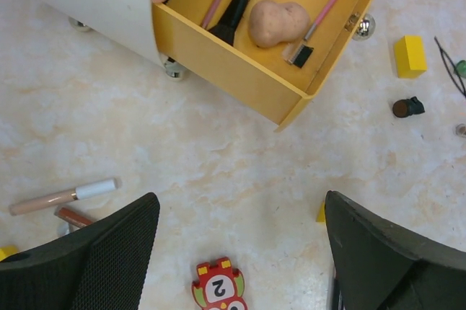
fingertips to the white cap - 23 cm.
the yellow block seen at column 409, row 54 lateral side vs the fingertips - Right.
the yellow block seen at column 409, row 54 ahead of fingertips along the tool axis - 28 cm.
